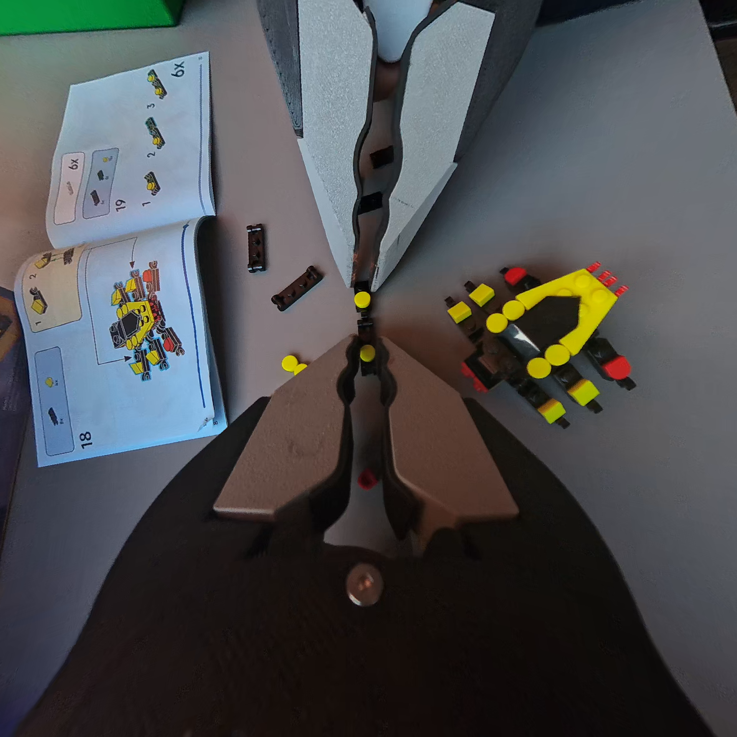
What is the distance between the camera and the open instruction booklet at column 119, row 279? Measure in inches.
6.2
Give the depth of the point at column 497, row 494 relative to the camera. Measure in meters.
0.068
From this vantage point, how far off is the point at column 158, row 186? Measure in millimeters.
186
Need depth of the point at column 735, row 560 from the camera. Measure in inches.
4.7
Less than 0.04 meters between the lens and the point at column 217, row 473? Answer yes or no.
No
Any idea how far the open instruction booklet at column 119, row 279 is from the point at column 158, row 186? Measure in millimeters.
70
